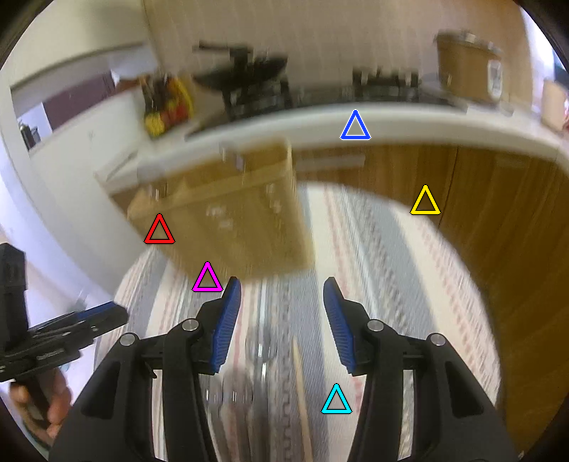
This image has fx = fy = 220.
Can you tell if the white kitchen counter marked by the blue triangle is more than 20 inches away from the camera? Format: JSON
{"result": false}
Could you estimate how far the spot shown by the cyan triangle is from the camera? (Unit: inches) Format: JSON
{"result_in": 6.2}
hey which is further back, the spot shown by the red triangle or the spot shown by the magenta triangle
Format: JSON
{"result": "spot shown by the magenta triangle"}
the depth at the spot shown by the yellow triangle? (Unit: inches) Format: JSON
{"result_in": 17.7}
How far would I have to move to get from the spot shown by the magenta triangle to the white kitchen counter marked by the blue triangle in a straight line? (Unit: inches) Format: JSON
{"result_in": 13.8}
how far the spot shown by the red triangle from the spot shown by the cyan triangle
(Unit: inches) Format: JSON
{"result_in": 9.8}
